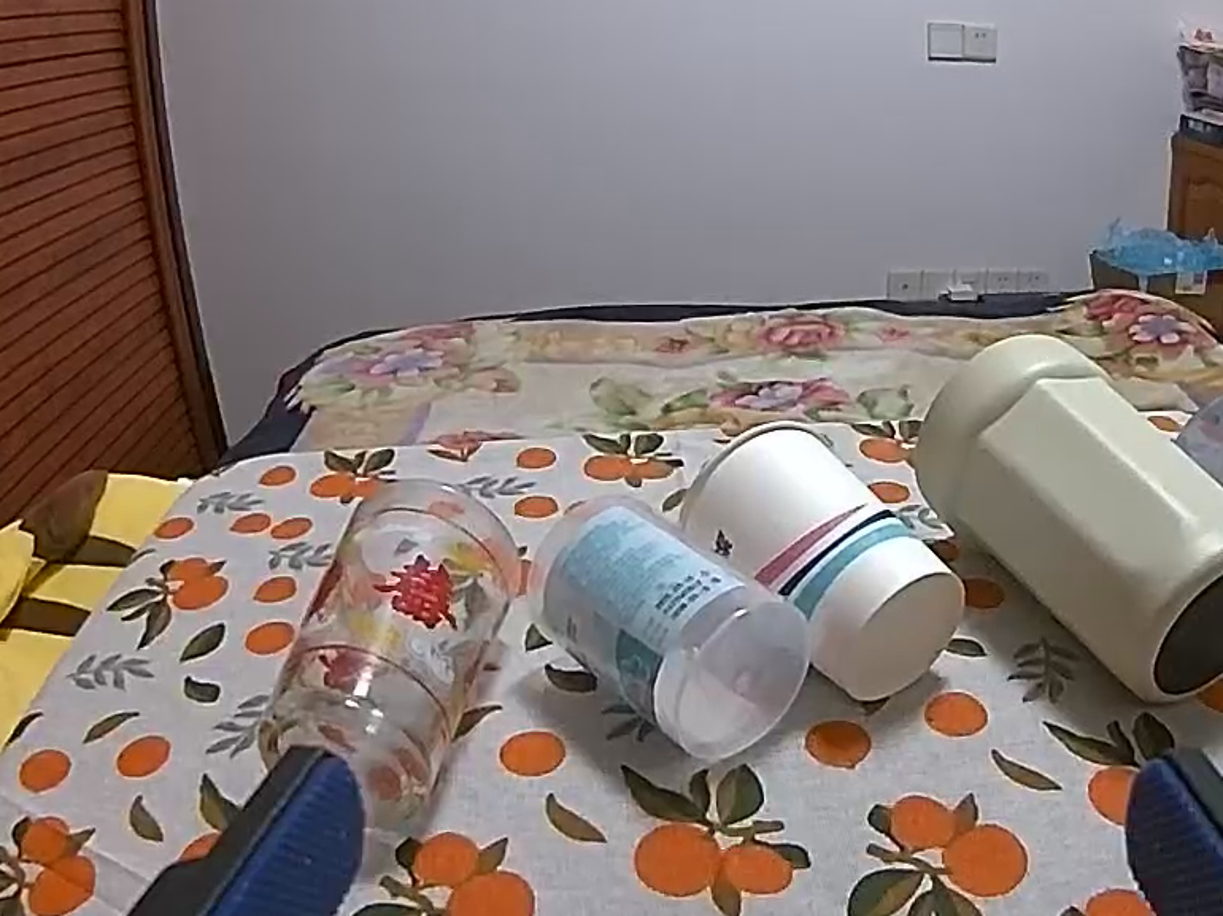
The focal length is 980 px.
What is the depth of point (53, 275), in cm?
84.0
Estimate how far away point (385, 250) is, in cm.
212.0
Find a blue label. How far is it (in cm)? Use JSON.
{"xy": [669, 623], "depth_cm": 27.5}
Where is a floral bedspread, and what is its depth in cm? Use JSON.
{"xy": [756, 369], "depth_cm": 134.2}
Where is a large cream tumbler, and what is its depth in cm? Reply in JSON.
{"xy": [1091, 511], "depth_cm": 30.7}
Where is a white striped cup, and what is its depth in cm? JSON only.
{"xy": [829, 550], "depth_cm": 30.6}
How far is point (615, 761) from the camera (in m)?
0.292
